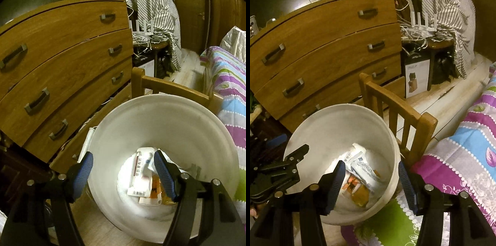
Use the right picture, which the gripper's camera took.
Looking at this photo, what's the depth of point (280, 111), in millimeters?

It's roughly 462 mm from the lens.

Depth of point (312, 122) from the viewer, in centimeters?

Roughly 27.6 cm from the viewpoint.

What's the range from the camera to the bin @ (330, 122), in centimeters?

That's 29.9 cm.

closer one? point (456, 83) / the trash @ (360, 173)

The trash @ (360, 173), it seems.

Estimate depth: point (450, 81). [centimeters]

That's 100.0 cm.

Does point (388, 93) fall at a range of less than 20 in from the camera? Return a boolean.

True

